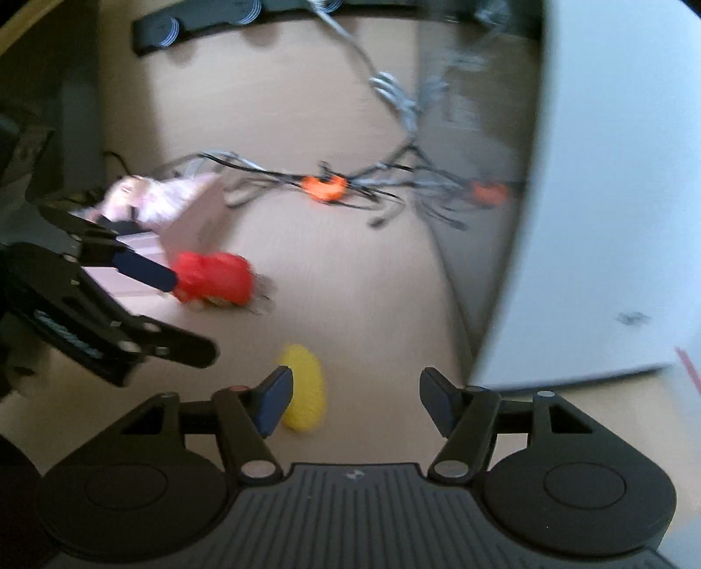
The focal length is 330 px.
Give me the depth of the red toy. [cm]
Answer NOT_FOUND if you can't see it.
25.4 centimeters
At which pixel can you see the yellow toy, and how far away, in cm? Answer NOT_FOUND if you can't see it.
column 304, row 389, 19.2 centimeters
